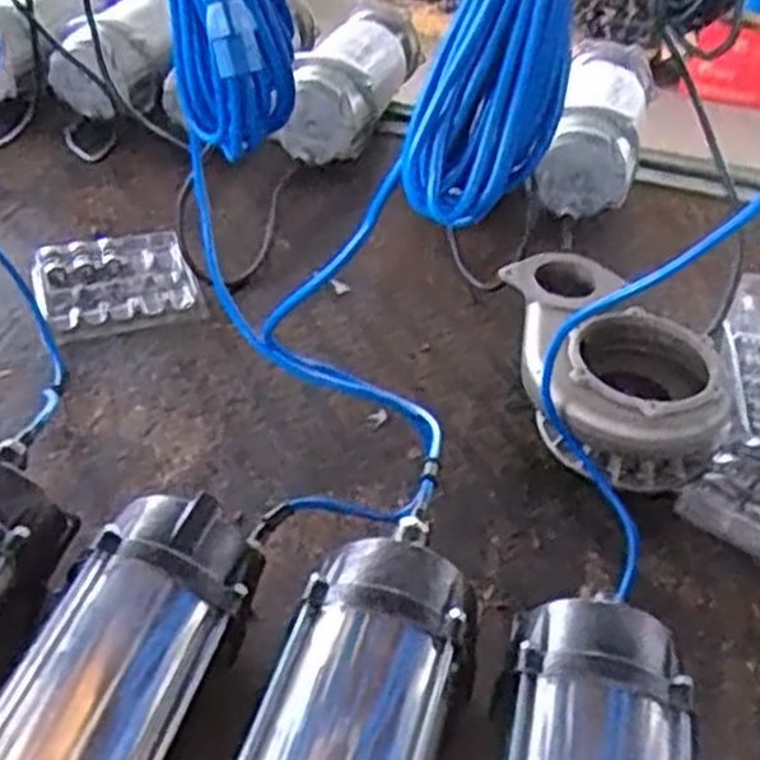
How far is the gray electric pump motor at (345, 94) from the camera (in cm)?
125.2
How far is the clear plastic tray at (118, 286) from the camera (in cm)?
100.6
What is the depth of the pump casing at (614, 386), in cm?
88.7
